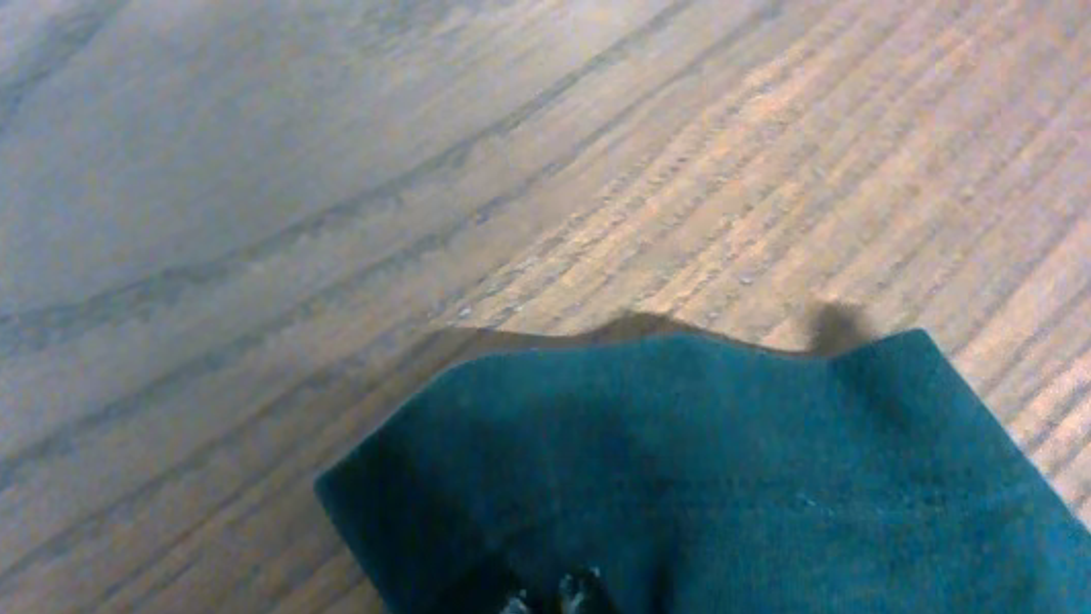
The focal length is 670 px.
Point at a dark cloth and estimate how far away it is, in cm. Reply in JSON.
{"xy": [866, 586], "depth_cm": 10.4}
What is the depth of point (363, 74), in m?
0.12
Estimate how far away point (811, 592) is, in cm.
10.3
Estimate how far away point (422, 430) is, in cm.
10.6
